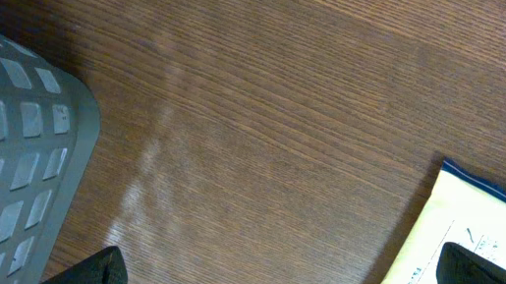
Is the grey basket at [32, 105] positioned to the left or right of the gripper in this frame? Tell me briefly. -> Left!
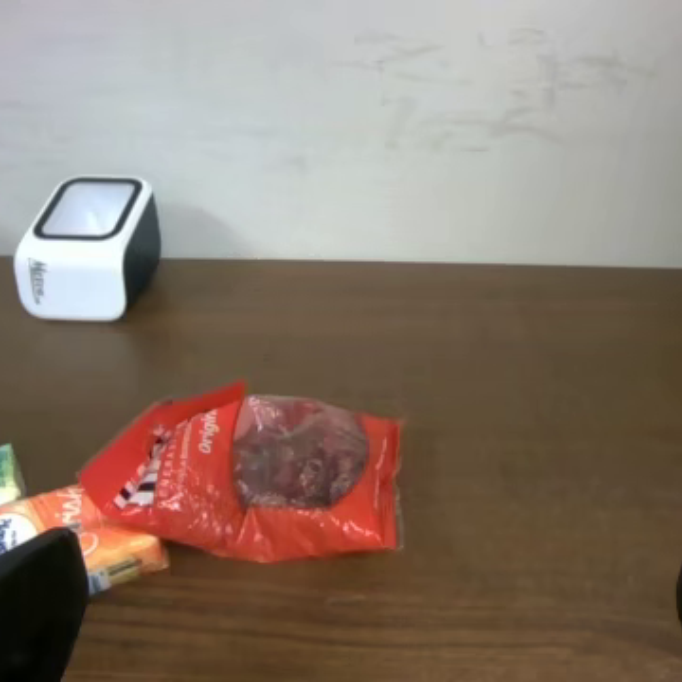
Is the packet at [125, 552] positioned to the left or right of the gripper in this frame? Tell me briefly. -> Left!
